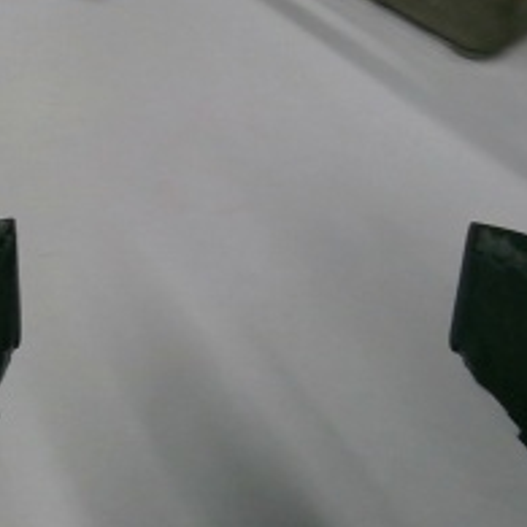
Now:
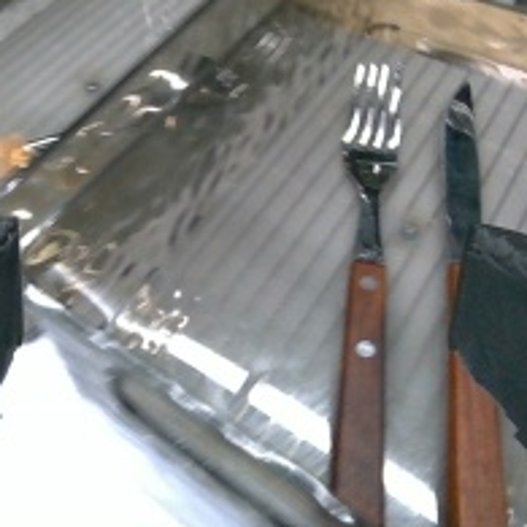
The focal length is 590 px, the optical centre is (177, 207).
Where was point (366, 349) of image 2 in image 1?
out of view
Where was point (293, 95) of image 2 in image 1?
out of view
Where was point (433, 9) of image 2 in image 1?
out of view
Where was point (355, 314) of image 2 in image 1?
out of view
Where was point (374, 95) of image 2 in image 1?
out of view
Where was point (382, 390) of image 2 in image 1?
out of view
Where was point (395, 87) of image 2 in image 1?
out of view
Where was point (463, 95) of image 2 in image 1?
out of view
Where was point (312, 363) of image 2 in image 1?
out of view
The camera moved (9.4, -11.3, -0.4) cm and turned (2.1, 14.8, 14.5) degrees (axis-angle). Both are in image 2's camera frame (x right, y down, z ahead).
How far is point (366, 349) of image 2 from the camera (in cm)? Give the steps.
Same point in image 1: out of view, so can't triangulate
Depth by eye: about 20.8 cm
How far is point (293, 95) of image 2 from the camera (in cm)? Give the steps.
Same point in image 1: out of view, so can't triangulate
Depth by eye: about 28.0 cm
